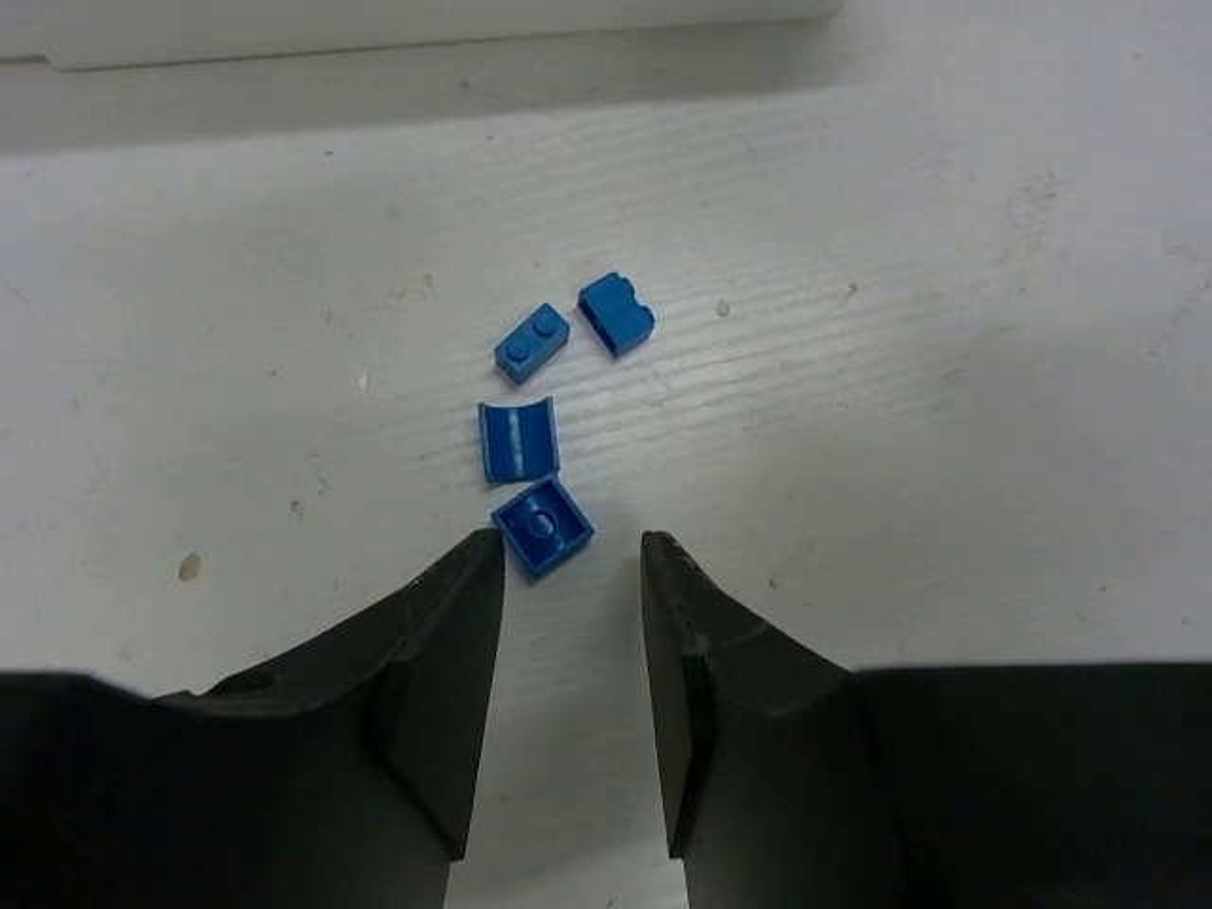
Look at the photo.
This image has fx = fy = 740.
the small blue lego at (x=544, y=529) distance to camera: 156 mm
the blue brick at (x=625, y=322)_width: 12 mm
width of the small blue lego at (x=544, y=529) in scene: 16 mm
sensor-to-blue brick at (x=625, y=322) distance: 164 mm
